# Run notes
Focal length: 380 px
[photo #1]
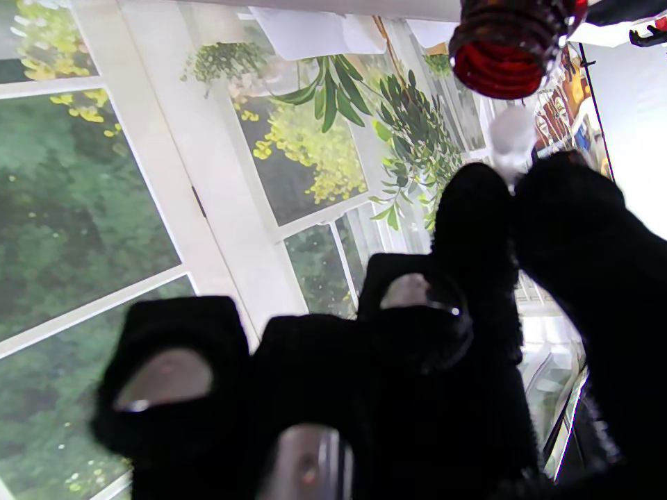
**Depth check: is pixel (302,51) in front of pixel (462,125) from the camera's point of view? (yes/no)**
Yes.

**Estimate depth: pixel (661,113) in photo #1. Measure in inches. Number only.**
105.8

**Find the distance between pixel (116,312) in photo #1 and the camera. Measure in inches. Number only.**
15.5

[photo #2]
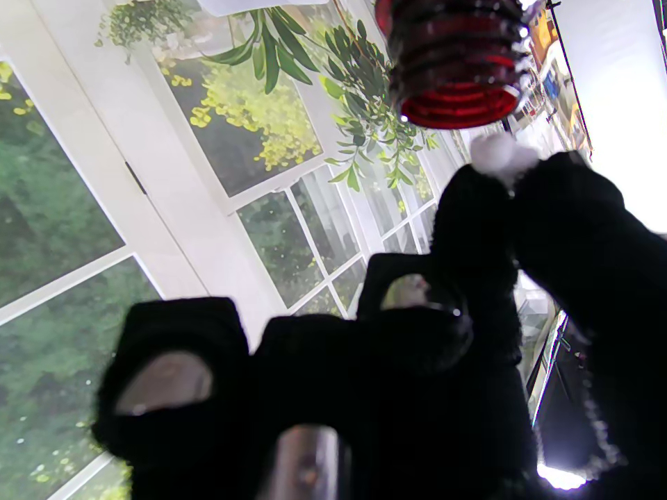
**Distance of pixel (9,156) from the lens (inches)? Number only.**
14.1

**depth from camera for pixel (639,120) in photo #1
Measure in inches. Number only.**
109.1

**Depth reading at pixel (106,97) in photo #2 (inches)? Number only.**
16.2

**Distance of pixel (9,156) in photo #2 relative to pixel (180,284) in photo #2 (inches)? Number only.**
7.8

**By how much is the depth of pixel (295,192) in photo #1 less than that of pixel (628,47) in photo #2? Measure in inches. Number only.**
82.5

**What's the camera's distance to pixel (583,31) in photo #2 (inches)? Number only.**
107.0

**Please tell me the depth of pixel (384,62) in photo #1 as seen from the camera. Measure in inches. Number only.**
27.3

